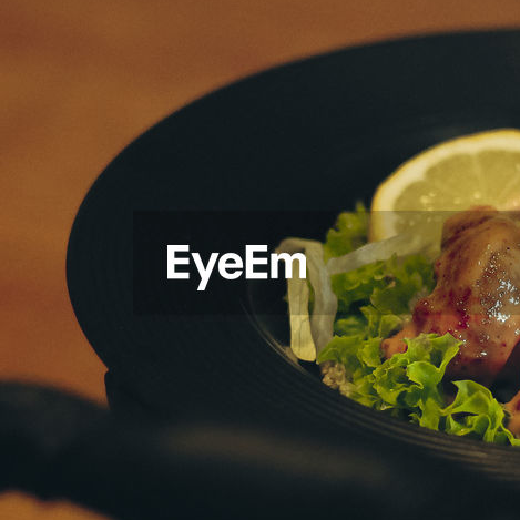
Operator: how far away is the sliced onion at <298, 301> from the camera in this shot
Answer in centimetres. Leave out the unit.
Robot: 55.5
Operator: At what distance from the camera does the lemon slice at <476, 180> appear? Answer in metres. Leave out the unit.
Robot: 0.595
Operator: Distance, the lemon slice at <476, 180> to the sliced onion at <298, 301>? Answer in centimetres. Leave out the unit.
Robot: 7.2
